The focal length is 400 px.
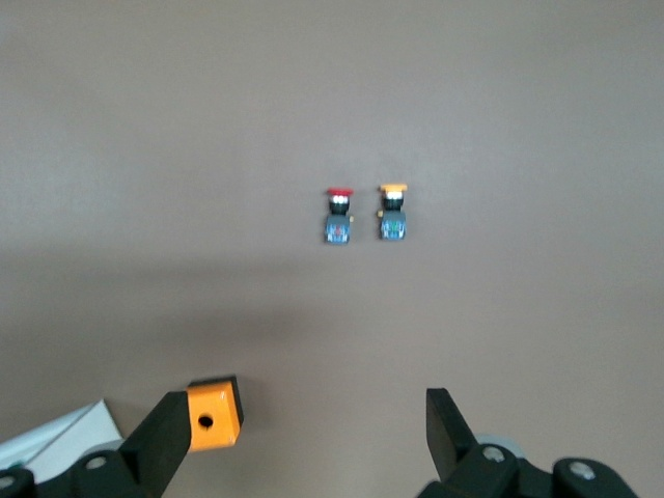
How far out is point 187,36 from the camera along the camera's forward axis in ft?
1.857

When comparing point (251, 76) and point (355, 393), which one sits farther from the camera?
point (355, 393)

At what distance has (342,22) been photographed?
1.850 feet

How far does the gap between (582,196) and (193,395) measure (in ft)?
2.083

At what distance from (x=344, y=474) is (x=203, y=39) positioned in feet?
2.274

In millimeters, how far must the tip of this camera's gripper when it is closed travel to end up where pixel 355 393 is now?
490

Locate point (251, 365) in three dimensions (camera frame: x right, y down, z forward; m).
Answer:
(-0.128, 0.178, 0.619)

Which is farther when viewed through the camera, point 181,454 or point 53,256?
point 53,256

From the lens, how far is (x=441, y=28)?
1.855 feet

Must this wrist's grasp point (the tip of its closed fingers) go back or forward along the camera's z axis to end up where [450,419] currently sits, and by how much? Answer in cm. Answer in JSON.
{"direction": "back", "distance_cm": 4.0}

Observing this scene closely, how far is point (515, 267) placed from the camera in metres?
0.603

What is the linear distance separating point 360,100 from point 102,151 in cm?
38.5

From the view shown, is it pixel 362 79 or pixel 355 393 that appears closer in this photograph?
pixel 362 79

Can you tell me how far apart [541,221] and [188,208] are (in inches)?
20.65

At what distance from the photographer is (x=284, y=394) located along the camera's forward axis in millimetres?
624

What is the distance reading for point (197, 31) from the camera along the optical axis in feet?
1.854

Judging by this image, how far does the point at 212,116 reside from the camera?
57.8 cm

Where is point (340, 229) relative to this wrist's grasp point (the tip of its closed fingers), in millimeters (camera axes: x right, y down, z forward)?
(20, -89, 401)

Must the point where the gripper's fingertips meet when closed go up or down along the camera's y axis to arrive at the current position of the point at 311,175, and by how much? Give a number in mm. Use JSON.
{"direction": "up", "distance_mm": 169}

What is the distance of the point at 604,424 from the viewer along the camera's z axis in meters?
0.630

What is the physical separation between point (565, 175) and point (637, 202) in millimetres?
117

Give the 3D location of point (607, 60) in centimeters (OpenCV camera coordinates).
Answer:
(39.2, -27.3, 57.1)

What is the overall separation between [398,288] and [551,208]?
256mm

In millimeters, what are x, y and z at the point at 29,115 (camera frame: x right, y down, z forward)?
(-443, -196, 578)

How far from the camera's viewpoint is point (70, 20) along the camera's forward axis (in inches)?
22.20
